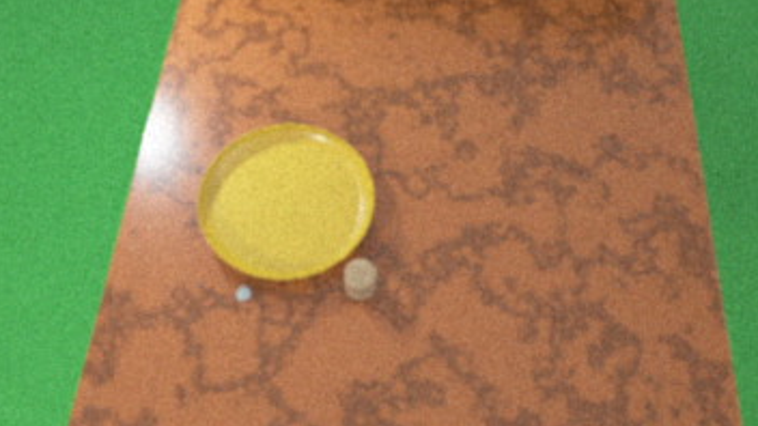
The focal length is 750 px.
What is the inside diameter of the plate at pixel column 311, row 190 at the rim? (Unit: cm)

24

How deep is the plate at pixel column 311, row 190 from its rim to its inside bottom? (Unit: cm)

2

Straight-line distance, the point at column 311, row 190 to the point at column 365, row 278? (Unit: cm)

17

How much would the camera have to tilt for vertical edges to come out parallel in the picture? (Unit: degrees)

62

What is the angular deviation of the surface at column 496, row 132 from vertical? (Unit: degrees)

90

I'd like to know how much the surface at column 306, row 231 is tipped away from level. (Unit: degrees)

0

